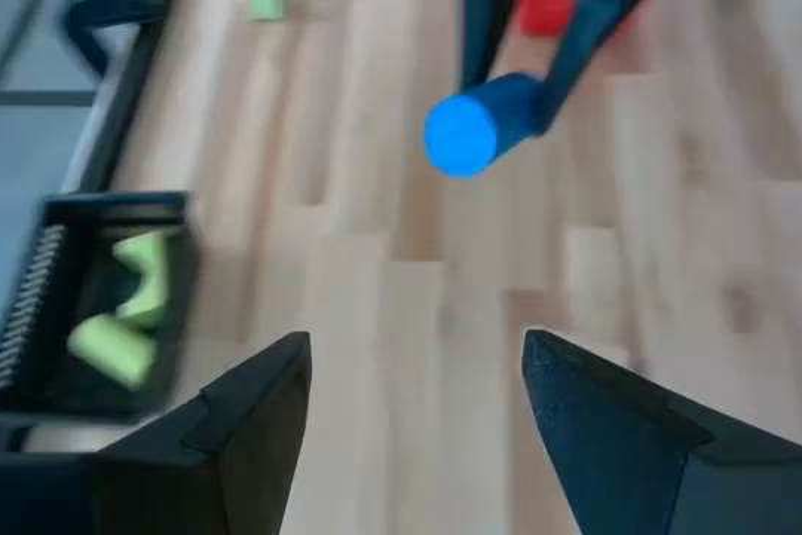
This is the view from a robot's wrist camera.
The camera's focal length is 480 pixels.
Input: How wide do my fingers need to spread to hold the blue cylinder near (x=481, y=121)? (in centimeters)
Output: 2.5 centimeters
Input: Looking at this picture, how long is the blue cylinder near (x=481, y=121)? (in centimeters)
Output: 4.9 centimeters
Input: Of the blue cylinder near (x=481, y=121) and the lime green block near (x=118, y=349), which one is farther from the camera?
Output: the lime green block
